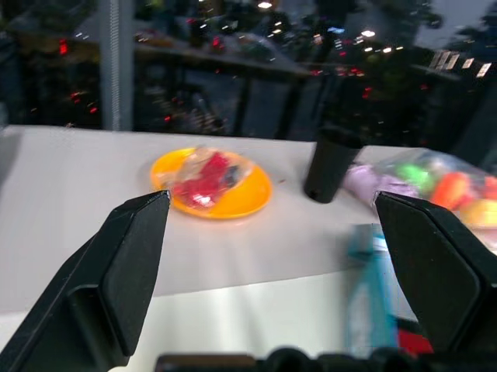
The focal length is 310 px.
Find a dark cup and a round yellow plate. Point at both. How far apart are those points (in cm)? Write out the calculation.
Dark cup: at (331, 167), depth ≈ 45.6 cm
Round yellow plate: at (248, 198), depth ≈ 44.6 cm
Offset across the image ≈ 13.0 cm
Depth offset = 45.6 − 44.6 = 1.0 cm
Distance = √(offset across the image² + depth offset²) = √(13.0² + 1.0²) = 13.0 cm
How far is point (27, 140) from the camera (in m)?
0.472
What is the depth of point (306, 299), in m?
0.325
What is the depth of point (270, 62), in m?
0.995
